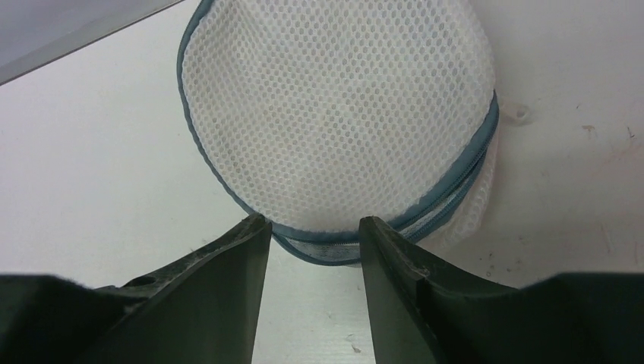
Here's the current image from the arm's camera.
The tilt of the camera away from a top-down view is 22 deg.
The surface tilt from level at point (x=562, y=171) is 0 deg.
